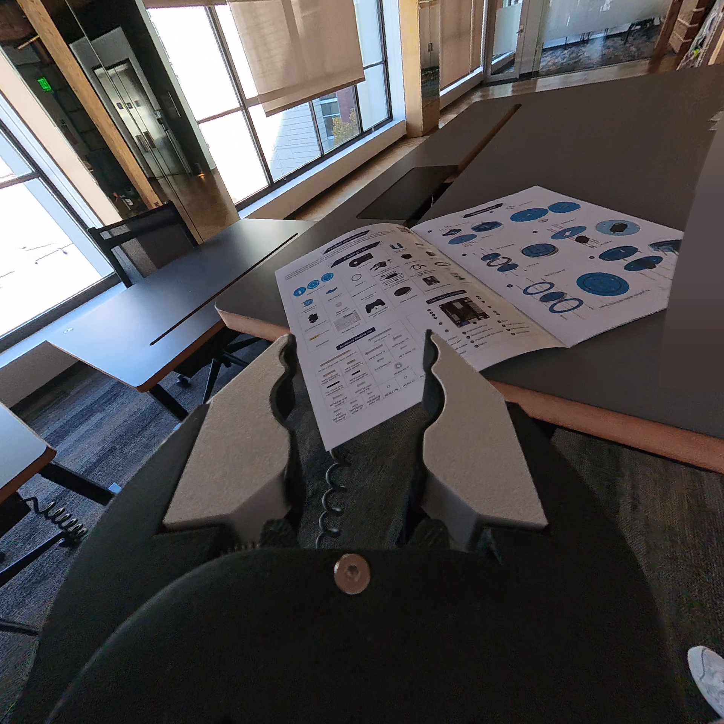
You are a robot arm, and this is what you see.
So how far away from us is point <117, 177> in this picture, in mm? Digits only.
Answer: 2071
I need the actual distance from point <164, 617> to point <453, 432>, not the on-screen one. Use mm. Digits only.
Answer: 67
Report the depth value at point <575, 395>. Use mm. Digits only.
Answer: 208
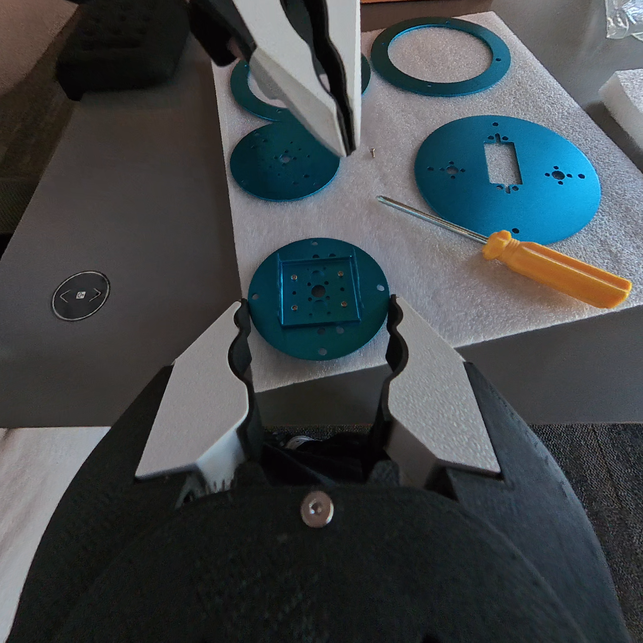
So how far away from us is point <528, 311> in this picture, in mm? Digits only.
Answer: 152
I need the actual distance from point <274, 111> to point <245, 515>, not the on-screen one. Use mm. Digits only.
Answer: 265
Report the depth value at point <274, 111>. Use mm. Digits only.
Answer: 217
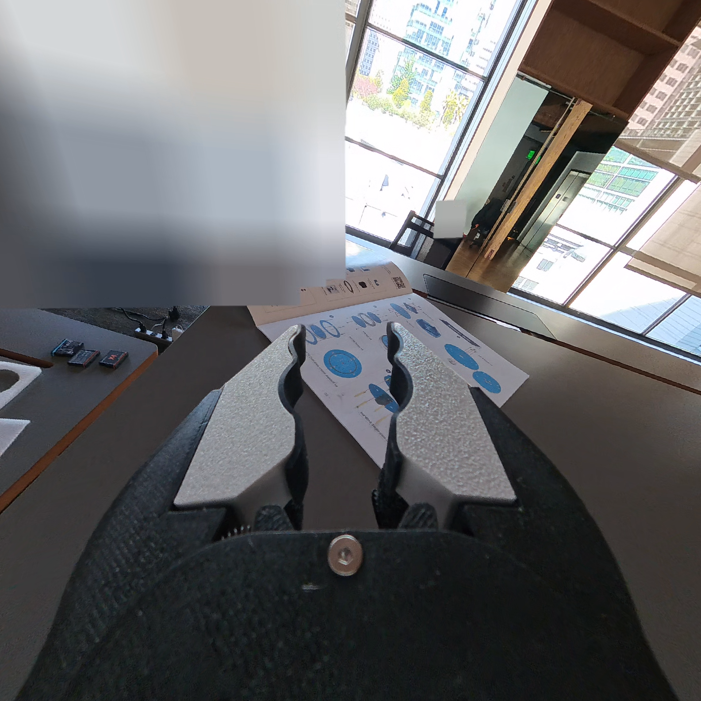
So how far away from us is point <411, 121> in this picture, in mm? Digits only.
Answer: 2868
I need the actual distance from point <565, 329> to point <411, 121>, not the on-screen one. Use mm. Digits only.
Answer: 3160
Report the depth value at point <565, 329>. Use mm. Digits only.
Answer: 594
